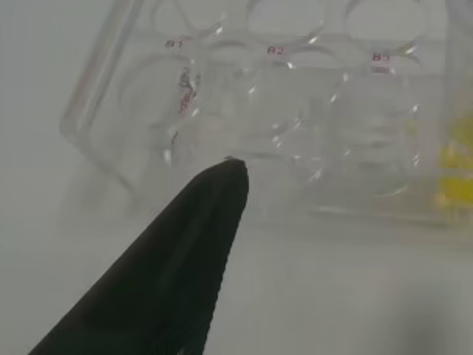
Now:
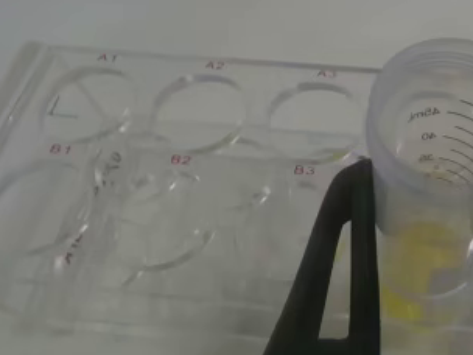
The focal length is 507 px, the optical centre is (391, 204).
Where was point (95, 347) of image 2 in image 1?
hidden
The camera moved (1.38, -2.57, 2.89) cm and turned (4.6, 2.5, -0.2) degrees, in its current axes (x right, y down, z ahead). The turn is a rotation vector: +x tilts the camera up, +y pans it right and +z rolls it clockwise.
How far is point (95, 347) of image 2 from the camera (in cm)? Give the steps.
Same point in image 1: hidden, so can't triangulate
Estimated depth ≈ 19.3 cm
